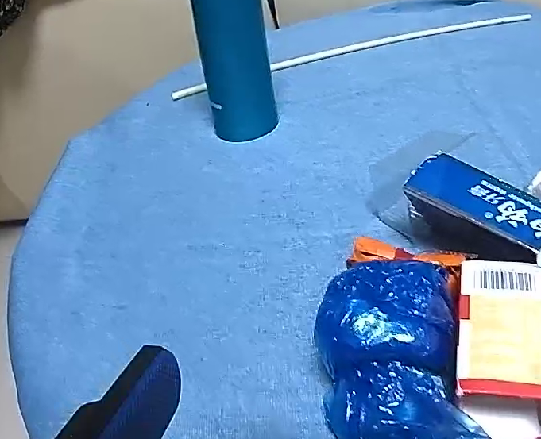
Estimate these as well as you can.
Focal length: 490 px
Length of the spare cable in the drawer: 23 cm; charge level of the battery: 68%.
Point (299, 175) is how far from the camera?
39.9 cm.
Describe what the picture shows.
A table with a light blue cloth holds a teal bottle, a thin pale stick, a blue box, a crumpled blue plastic bag and other packaging, with a dark gripper part at the lower left.
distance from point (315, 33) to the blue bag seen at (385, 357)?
57.8 cm.
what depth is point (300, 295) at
29.8 cm.
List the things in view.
Teal bottle, pale stick, blue box, blue plastic bag, orange wrapper, box with barcode, blue cloth, dark gripper part
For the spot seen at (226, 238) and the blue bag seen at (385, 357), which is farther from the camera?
The spot seen at (226, 238).
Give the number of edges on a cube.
12 edges
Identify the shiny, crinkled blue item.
It is a crumpled blue plastic bag.
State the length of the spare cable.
23 cm
